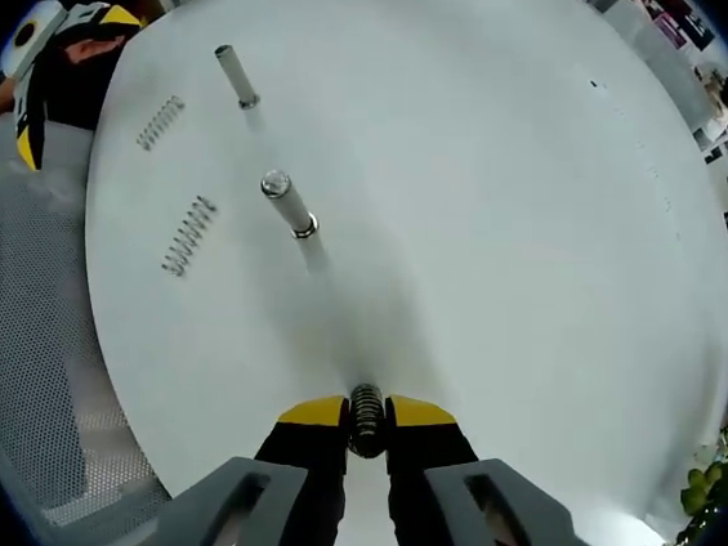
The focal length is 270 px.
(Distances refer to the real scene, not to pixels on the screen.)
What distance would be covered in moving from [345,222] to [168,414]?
0.175m

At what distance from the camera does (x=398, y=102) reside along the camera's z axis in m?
0.164

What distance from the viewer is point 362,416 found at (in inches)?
4.00

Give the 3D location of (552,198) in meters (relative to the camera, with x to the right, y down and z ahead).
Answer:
(0.134, -0.054, 0.156)

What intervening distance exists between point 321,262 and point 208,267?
0.071 m

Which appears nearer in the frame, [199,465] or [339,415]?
[339,415]

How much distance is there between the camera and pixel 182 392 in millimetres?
134

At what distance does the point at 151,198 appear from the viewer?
15.3 centimetres

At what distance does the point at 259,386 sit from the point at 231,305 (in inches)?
1.93

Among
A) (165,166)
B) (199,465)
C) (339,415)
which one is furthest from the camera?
(165,166)

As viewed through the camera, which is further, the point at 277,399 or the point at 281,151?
the point at 281,151

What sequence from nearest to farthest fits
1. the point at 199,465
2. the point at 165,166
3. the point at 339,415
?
1. the point at 339,415
2. the point at 199,465
3. the point at 165,166

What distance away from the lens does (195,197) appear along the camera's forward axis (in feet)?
0.501

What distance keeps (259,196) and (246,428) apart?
0.140m

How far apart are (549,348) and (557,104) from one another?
0.723ft

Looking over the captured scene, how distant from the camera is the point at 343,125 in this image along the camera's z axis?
6.31 inches

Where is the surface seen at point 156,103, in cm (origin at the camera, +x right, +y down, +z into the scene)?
(-20.0, -16.8, 16.9)

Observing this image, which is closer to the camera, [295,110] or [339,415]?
[339,415]

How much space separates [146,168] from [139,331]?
0.130 m

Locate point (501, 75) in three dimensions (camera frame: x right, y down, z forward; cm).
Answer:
(12.5, -17.9, 17.5)

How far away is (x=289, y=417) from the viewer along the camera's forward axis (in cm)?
8.5

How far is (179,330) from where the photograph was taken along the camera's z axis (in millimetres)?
140

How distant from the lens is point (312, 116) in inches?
6.35
